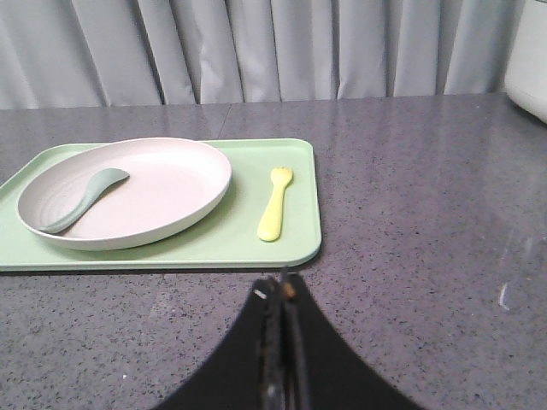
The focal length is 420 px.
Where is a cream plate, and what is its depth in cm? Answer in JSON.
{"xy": [179, 177], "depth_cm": 52.6}
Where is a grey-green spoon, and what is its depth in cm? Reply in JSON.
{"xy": [107, 177], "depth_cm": 50.3}
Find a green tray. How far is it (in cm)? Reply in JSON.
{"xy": [223, 241], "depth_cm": 41.3}
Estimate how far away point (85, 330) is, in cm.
32.7
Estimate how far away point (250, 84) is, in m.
0.773
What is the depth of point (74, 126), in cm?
71.7
